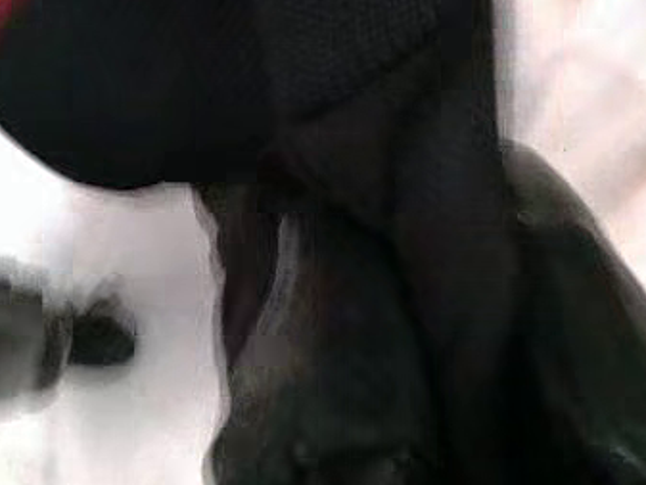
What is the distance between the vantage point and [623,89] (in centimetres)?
85.8

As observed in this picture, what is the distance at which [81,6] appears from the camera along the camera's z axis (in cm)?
8.4

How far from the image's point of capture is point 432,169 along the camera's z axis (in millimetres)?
59

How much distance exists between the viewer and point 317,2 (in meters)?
0.059

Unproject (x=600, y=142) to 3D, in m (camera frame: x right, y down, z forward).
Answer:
(0.312, -0.112, 0.851)

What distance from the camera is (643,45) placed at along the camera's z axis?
86.2cm

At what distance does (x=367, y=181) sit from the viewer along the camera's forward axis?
0.064m

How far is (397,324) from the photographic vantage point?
60 mm

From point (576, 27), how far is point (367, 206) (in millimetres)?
881

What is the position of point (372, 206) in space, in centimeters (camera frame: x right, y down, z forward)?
(0.4, -0.3, 6.5)

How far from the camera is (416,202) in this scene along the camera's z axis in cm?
6.0

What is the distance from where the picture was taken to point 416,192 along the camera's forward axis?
0.060 m

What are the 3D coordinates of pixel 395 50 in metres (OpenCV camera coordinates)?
(0.006, -0.015, 0.059)
